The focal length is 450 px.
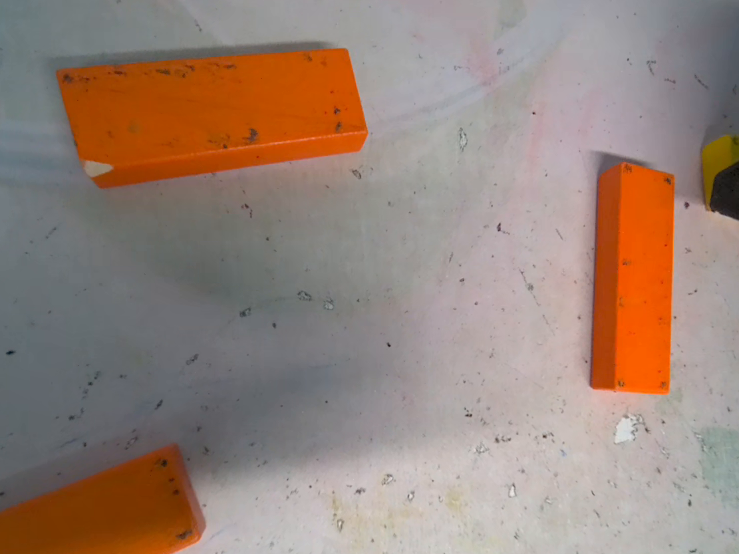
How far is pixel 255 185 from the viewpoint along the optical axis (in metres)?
0.17

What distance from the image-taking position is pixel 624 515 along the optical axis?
0.570 ft

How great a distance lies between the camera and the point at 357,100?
164mm

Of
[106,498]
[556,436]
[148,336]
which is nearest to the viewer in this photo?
[106,498]

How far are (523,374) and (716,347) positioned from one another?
105 millimetres

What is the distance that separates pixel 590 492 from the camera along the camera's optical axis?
0.565 ft

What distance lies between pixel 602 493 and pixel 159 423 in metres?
0.17

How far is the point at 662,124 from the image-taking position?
0.691 feet

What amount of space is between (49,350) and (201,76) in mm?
92

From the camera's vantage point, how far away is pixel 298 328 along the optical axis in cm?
15.9

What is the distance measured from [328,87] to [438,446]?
0.12 m

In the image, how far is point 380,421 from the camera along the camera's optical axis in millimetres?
159

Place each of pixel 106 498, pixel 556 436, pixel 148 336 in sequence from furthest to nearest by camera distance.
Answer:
pixel 556 436, pixel 148 336, pixel 106 498

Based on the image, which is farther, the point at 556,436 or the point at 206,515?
the point at 556,436

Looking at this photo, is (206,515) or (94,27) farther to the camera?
(94,27)

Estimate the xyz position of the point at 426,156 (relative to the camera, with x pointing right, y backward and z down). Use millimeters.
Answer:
(23, -181, -42)

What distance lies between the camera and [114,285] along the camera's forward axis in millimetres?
149

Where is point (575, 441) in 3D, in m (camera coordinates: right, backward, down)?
(0.086, -0.175, 0.065)

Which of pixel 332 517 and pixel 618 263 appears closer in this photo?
pixel 332 517

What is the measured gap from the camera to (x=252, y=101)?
157mm

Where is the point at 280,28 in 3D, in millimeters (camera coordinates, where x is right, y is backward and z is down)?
(-31, -177, -81)
